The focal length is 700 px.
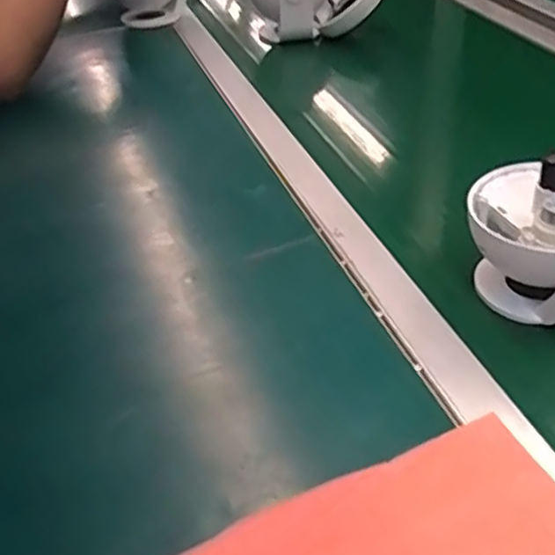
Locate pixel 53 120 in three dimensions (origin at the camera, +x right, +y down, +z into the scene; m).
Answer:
(-0.276, -0.193, 0.874)

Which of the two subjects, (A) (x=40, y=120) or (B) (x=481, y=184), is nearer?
(B) (x=481, y=184)

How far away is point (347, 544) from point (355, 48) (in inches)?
31.17

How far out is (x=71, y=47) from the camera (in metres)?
0.999

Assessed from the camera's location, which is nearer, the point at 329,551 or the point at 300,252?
the point at 329,551

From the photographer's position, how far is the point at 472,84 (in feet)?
4.375

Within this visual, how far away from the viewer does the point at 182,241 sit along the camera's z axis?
63.8cm

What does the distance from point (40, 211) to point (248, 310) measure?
0.949ft

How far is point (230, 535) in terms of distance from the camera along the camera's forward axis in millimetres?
383

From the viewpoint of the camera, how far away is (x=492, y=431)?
0.424m

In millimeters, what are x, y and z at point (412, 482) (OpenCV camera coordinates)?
(78, 119, 398)

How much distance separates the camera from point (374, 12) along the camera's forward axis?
965 millimetres

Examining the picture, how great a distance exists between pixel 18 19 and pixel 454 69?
80.0cm

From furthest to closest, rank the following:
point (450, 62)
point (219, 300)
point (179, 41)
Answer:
1. point (450, 62)
2. point (179, 41)
3. point (219, 300)

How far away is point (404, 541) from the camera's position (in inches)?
14.58

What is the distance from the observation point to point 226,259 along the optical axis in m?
0.619

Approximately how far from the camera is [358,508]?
387 millimetres

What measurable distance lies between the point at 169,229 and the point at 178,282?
7.5 cm

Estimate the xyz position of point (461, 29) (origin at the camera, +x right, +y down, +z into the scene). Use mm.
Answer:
(332, -446, 1259)

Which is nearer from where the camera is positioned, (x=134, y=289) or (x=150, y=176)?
(x=134, y=289)

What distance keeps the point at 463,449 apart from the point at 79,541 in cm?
24.6

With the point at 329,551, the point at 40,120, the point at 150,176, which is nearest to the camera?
the point at 329,551

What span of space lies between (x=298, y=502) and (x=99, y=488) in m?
0.139
